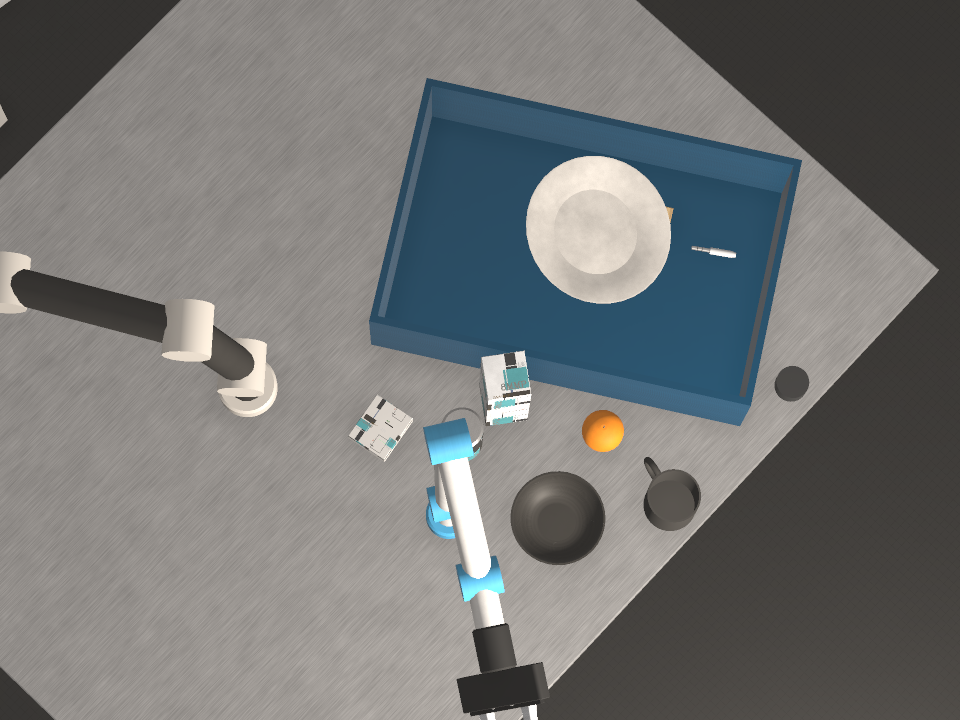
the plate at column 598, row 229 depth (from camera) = 15.9 feet
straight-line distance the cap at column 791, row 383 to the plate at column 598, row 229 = 1.3 feet
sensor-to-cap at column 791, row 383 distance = 15.9 feet
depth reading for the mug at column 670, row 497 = 15.8 feet
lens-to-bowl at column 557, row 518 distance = 15.8 feet
